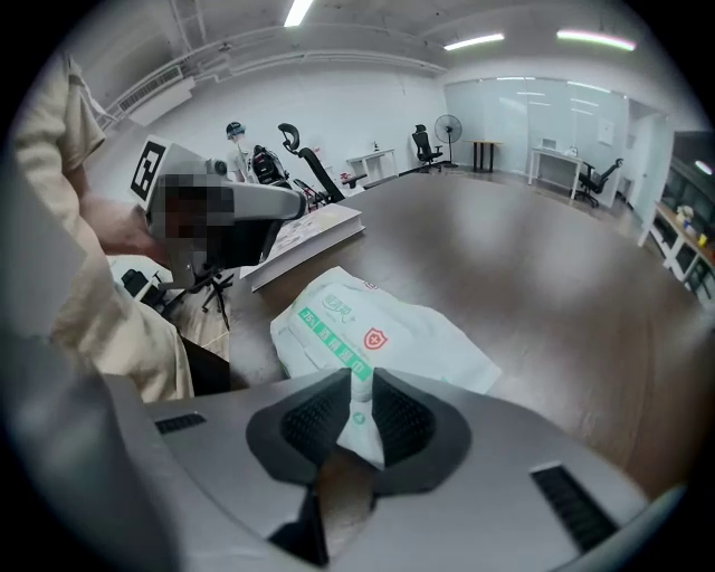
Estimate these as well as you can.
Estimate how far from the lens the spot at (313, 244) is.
31.7 centimetres

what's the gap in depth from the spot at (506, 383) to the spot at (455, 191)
30.6 centimetres

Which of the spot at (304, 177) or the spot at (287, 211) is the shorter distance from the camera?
the spot at (287, 211)

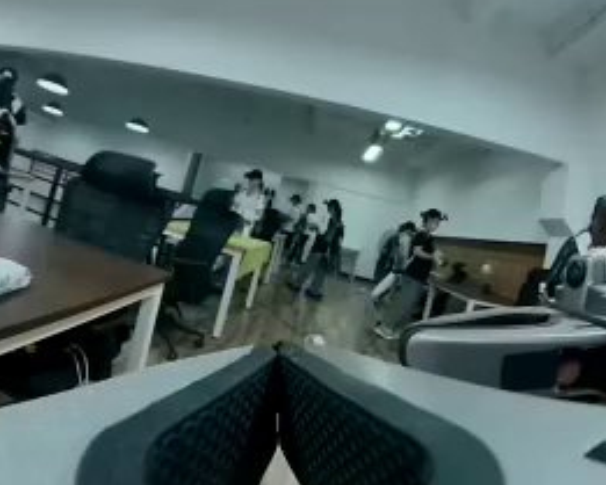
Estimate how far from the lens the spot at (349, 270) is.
548.3 centimetres

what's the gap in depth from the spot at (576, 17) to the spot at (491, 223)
205.4 centimetres

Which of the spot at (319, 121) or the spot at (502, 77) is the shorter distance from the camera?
the spot at (502, 77)

